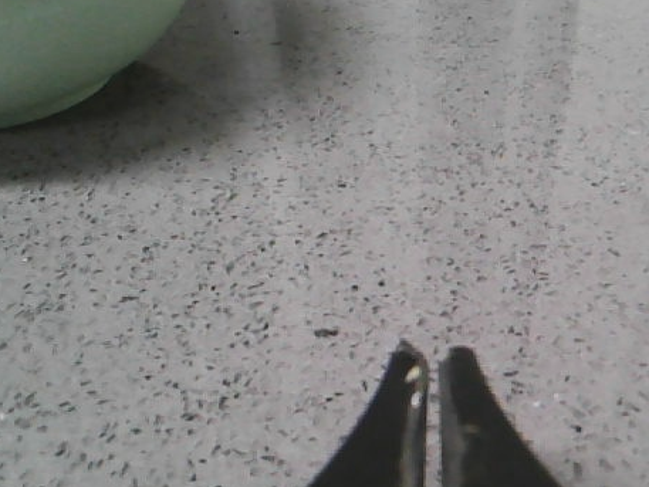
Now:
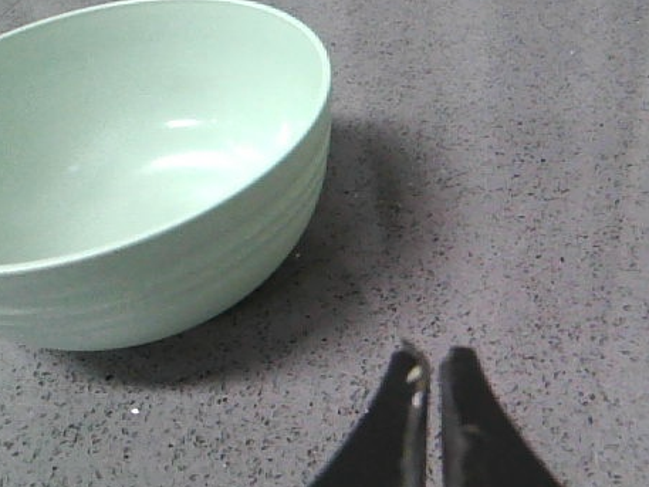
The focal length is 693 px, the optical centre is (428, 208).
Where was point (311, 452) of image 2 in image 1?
[149, 248]
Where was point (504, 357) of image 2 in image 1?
[411, 170]
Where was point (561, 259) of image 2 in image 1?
[485, 93]
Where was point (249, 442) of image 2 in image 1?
[64, 238]
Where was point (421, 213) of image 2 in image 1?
[323, 51]
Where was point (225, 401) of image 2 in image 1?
[41, 200]
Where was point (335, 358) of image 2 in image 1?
[197, 165]
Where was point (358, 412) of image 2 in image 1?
[220, 213]
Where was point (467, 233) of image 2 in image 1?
[377, 70]
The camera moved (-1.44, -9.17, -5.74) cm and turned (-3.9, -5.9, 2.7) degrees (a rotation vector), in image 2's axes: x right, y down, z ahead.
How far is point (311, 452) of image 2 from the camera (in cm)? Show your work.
Same point in image 1: (149, 248)
Lens distortion: small
With the camera's turn undone = (149, 248) rotated by (3.9, 5.9, -2.7) degrees = (230, 211)
Parallax in y = 211 - 452 = -241 px
Pixels from centre = 211 - 208 = 3 px
Depth = (focal length × move down - pixels from centre × move ahead) / parallax = (693 × (-9.17) - 3 × (-5.74)) / (-241) = (-6354.81 - (-17.22)) / (-241) = -6337.59 / (-241) = 26.3 cm
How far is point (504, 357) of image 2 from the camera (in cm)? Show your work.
Same point in image 1: (411, 170)
Lens distortion: small
With the camera's turn undone = (411, 170) rotated by (3.9, 5.9, -2.7) degrees = (480, 121)
Parallax in y = 121 - 357 = -236 px
Pixels from centre = 121 - 208 = -87 px
Depth = (focal length × move down - pixels from centre × move ahead) / parallax = (693 × (-9.17) - (-87) × (-5.74)) / (-236) = (-6354.81 - 499.38) / (-236) = -6854.19 / (-236) = 29.0 cm
